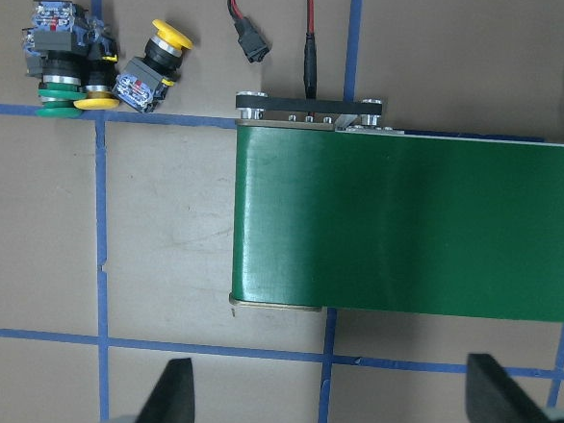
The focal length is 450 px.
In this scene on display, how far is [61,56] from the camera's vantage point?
1.244 feet

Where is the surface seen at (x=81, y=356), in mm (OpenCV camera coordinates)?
(-217, 157, 490)

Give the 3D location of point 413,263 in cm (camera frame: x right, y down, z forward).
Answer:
(11.0, 4.4, 37.4)

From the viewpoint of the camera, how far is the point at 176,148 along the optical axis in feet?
1.442

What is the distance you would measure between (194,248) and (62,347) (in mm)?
188

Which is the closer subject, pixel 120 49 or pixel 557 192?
pixel 557 192

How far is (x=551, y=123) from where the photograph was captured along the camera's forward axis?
41.1 cm

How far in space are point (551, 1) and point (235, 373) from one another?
475mm

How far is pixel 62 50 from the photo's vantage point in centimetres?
37.1

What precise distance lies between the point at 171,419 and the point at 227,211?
1.086 feet

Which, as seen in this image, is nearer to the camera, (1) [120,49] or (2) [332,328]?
(1) [120,49]

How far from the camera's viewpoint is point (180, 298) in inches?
18.50

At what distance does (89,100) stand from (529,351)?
1.633ft

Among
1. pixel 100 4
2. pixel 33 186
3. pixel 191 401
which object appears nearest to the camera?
pixel 191 401

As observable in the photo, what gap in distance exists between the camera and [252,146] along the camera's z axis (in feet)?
1.187

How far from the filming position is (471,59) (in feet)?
1.328

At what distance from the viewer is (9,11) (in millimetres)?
425

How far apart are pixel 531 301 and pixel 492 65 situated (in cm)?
21.4

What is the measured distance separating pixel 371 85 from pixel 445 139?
9.9 cm

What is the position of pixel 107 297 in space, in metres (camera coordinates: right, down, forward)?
(-0.184, 0.091, 0.474)

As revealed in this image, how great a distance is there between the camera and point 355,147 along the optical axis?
0.357m

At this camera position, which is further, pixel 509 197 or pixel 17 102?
pixel 17 102

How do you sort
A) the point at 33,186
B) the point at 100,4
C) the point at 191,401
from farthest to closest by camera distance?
the point at 33,186, the point at 100,4, the point at 191,401
